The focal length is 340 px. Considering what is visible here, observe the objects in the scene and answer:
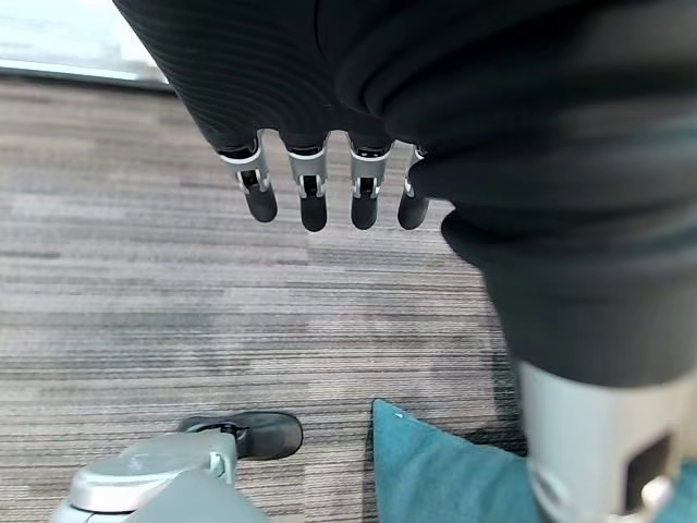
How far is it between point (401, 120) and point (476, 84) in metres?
0.018

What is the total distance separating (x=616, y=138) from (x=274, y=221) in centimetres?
53.7

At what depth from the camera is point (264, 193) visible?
0.532 feet

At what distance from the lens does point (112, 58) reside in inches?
20.37

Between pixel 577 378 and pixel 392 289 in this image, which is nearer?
pixel 577 378

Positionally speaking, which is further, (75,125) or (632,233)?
(75,125)

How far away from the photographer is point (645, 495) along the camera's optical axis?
7.1 centimetres

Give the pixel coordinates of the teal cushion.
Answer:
(442, 475)

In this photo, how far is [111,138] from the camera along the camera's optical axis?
530mm

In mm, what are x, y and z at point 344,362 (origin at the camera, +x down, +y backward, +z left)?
(123, -515, 17)

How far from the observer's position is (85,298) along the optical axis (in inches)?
19.17

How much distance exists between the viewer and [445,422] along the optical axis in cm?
51.1

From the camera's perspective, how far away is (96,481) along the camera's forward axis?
0.215m

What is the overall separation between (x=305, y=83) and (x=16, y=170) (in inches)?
25.79

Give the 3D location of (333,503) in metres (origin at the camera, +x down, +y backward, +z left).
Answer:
(0.308, -0.473, 0.031)

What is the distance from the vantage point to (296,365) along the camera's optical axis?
1.660 ft

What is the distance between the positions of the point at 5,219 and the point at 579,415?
70.0 cm

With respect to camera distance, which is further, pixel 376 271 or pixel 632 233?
pixel 376 271
